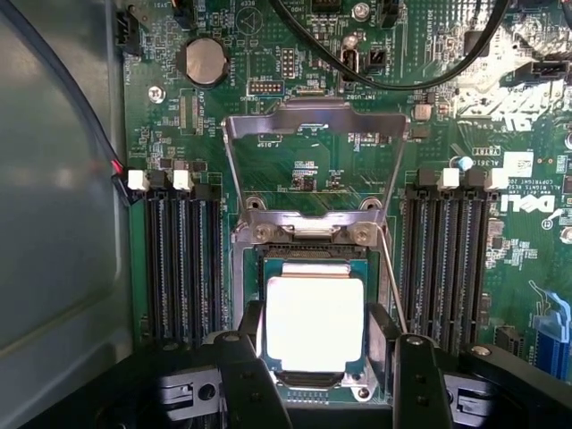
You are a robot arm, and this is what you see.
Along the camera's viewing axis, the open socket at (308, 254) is 16.3 cm out.
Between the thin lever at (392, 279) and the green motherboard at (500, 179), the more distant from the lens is the thin lever.
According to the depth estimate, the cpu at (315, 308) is 14.2 cm from the camera.
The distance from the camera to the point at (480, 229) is 16.4 cm.
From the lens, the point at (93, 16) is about 14.9 cm away.
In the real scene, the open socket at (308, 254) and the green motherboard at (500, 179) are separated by 8.8 cm, point to point.
